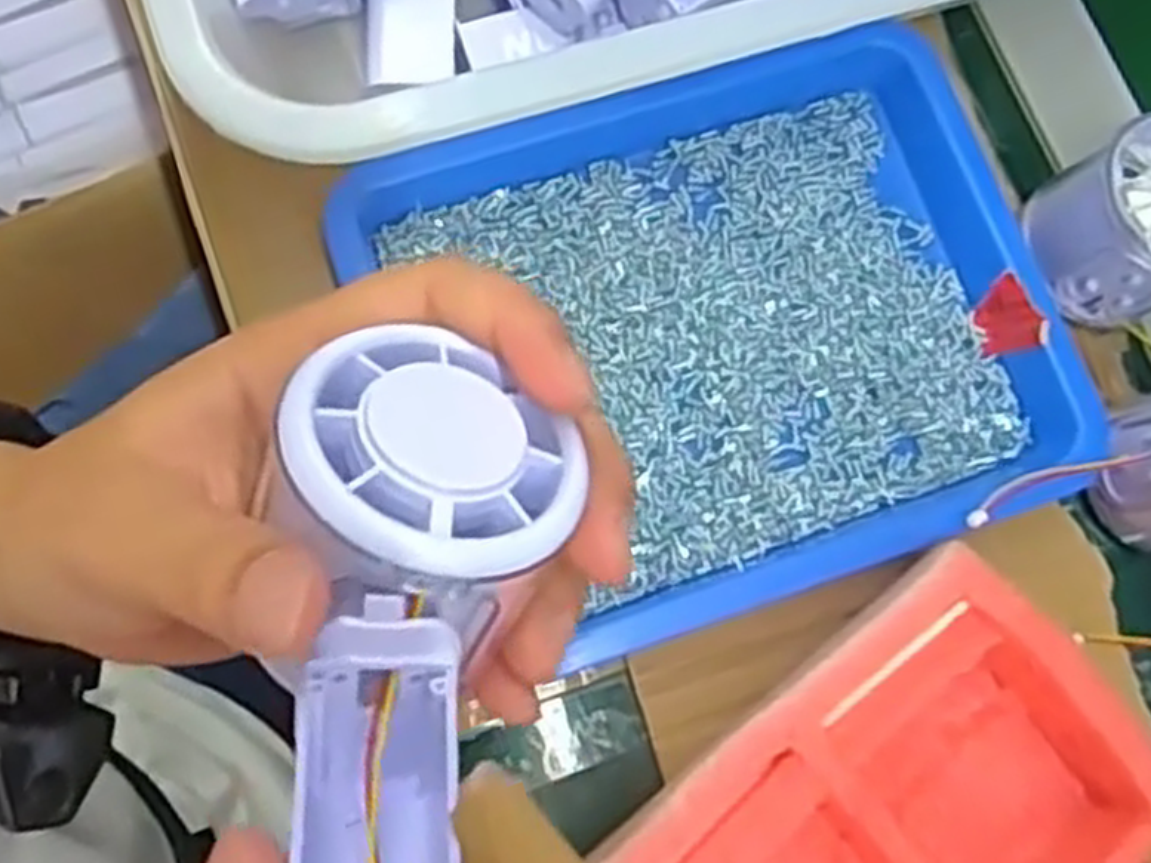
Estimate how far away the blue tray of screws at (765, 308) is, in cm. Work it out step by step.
Endpoints: (335, 280), (941, 62)
Real span ≈ 21.3 cm
Apparent span = √((941 - 335)² + (280 - 62)²) = 644 px
Focal length ≈ 1180 px
Depth = focal length · real span / apparent span = 1180 · 21.3 / 644 = 39.0 cm
